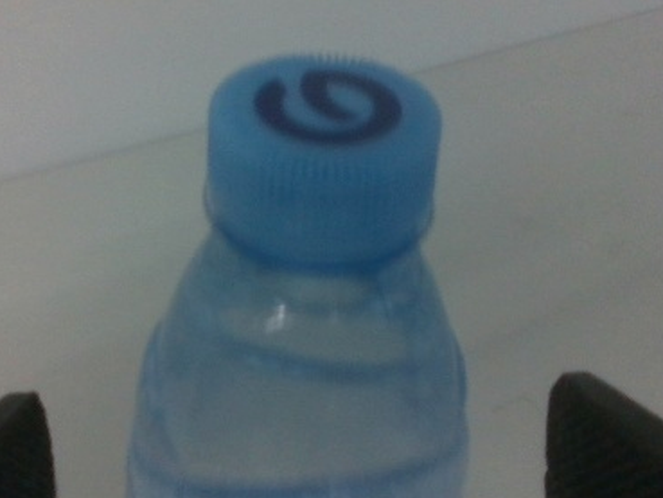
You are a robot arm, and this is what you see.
The estimated depth of the surface at (299, 277) from the camera is 35.2 centimetres.
From the lens, the surface at (495, 256) is about 37.1 centimetres away.
Seen from the camera, the surface at (439, 471) lies at a depth of 27.2 centimetres.
Measured from the camera, the surface at (631, 44) is 59.1 centimetres away.
